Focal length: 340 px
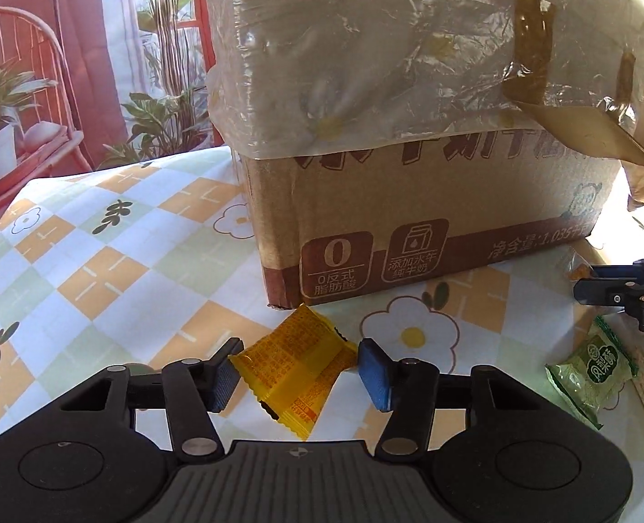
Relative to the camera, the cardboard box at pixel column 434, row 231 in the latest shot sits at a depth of 17.3 cm.
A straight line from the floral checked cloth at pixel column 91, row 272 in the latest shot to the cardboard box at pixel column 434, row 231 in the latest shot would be 23.0 cm long.
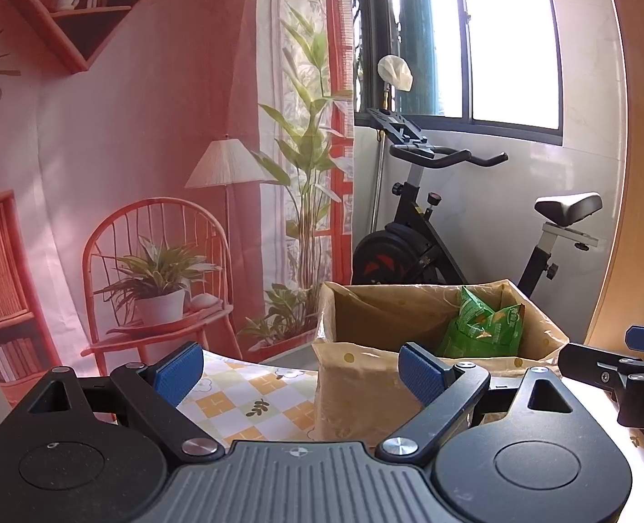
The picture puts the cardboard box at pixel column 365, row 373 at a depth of 32.4 cm.
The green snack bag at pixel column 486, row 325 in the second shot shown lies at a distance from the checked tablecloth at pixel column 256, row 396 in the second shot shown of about 40.7 cm.
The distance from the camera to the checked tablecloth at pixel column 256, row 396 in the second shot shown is 57.5 cm.
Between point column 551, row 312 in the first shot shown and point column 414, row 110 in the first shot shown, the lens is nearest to point column 414, row 110 in the first shot shown.
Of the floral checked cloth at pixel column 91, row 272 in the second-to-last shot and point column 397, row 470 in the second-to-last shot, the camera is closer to point column 397, row 470 in the second-to-last shot.
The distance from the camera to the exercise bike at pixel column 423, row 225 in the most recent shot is 131.0 cm.
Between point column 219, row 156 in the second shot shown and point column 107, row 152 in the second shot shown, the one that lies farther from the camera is point column 219, row 156 in the second shot shown.
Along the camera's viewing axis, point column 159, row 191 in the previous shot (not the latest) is 28.3 cm out.
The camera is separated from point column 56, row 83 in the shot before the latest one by 43.8 cm.
